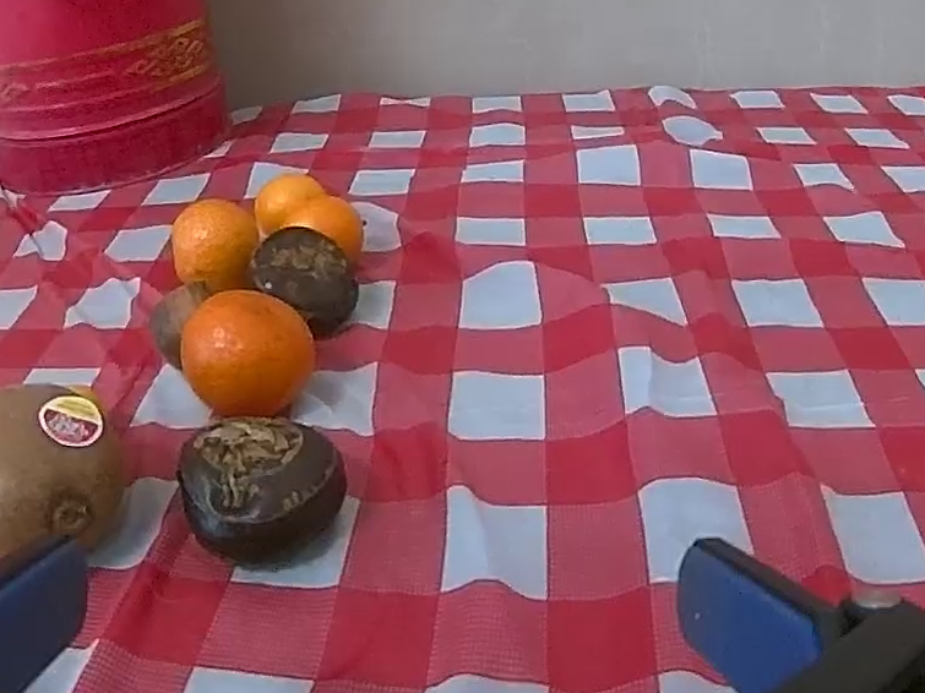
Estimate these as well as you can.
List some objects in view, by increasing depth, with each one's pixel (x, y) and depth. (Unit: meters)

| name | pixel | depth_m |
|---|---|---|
| dark brown round fruit | [255, 491] | 0.224 |
| orange fruit | [244, 353] | 0.270 |
| dark brown round fruit | [168, 318] | 0.303 |
| dark brown round fruit | [302, 267] | 0.321 |
| orange fruit | [213, 243] | 0.339 |
| orange fruit | [331, 216] | 0.353 |
| orange fruit | [275, 205] | 0.374 |

